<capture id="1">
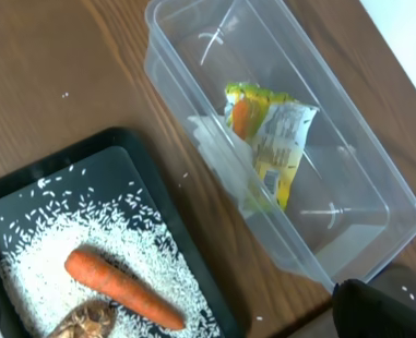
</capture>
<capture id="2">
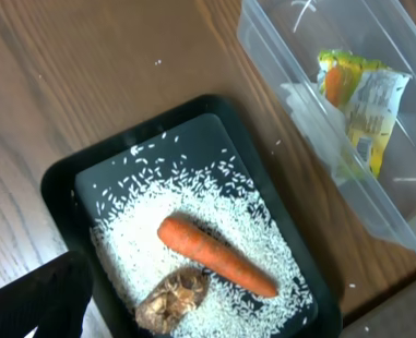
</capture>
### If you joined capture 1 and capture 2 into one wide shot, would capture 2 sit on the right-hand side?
No

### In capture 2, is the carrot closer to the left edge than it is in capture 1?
No

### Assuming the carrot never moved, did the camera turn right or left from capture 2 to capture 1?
Right

